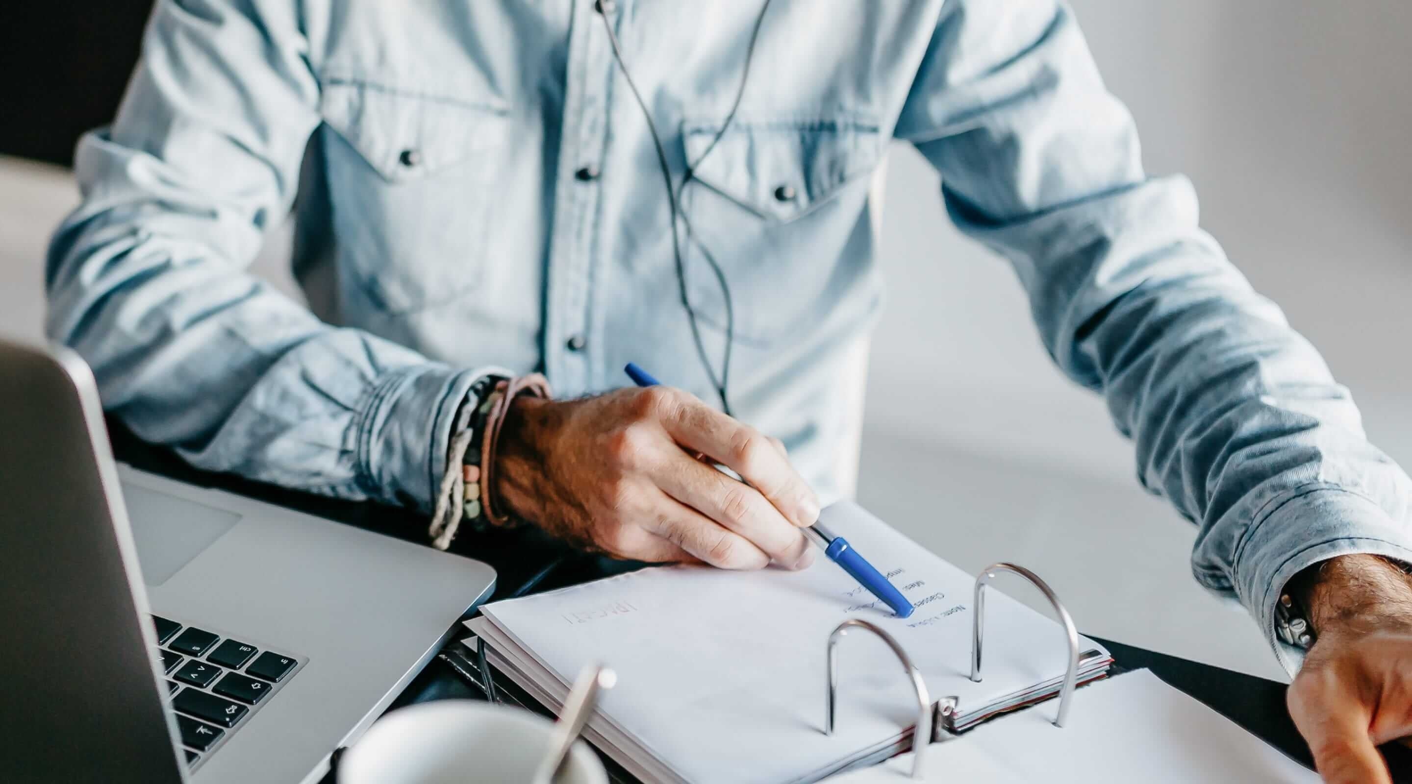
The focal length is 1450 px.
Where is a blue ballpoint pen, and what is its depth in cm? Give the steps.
Location: (826, 540)
Endpoints: (629, 365), (911, 614)
Apparent span = √((911 - 629)² + (614 - 365)²) = 376 px
True span ≈ 13.9 cm
Distance from the camera = focal length · true span / apparent span = 1450 · 13.9 / 376 = 53.6 cm
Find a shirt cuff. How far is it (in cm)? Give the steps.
Location: (411, 432)
Endpoints: (382, 500), (441, 365)
Apparent span = √((441 - 382)² + (500 - 365)²) = 147 px
True span ≈ 6.2 cm
Distance from the camera = focal length · true span / apparent span = 1450 · 6.2 / 147 = 61.2 cm
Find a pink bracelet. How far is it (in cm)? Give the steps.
Location: (493, 436)
Endpoints: (486, 521), (521, 375)
Apparent span = √((521 - 486)² + (521 - 375)²) = 150 px
True span ≈ 6.4 cm
Distance from the camera = focal length · true span / apparent span = 1450 · 6.4 / 150 = 61.9 cm
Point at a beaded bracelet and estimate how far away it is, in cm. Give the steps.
Location: (476, 455)
Endpoints: (442, 549), (504, 377)
Apparent span = √((504 - 442)² + (549 - 377)²) = 183 px
True span ≈ 7.6 cm
Distance from the camera = focal length · true span / apparent span = 1450 · 7.6 / 183 = 60.2 cm
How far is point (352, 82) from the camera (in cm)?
74.6
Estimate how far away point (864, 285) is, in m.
0.82
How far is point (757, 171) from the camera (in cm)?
77.0
